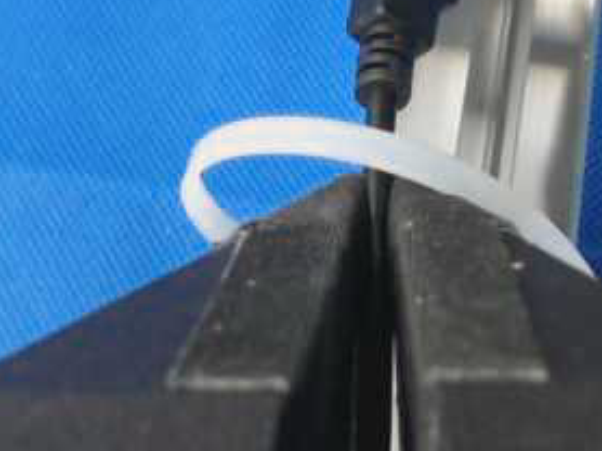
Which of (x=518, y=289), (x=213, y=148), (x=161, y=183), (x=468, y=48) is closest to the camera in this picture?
(x=518, y=289)

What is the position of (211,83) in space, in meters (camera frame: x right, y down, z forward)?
(-0.016, -0.025, 0.249)

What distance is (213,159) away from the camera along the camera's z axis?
16.6 centimetres

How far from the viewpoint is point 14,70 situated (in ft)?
0.828

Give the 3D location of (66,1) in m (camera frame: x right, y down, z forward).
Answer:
(-0.043, -0.041, 0.258)

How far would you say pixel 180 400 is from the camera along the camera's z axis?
8.5 cm

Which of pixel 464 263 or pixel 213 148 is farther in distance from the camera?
pixel 213 148

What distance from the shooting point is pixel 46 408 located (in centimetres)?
8.6

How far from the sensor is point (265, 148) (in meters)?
0.162

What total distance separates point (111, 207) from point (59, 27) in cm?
3.8

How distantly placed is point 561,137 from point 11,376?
0.441 feet

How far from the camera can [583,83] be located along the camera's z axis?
21.4 cm

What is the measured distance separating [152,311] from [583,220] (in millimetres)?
141

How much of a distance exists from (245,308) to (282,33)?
0.497 ft

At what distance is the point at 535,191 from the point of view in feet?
0.681

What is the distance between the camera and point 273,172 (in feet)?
0.790

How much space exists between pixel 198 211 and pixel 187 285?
7.4cm

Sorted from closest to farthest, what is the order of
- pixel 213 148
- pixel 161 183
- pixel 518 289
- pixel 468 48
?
pixel 518 289 → pixel 213 148 → pixel 468 48 → pixel 161 183

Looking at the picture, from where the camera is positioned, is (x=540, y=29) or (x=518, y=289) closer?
(x=518, y=289)

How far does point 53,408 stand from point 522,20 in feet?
0.488

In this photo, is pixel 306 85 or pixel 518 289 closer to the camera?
pixel 518 289

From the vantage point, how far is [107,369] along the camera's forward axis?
9.3cm

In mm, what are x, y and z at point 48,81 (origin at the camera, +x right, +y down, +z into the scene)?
(-45, -26, 251)
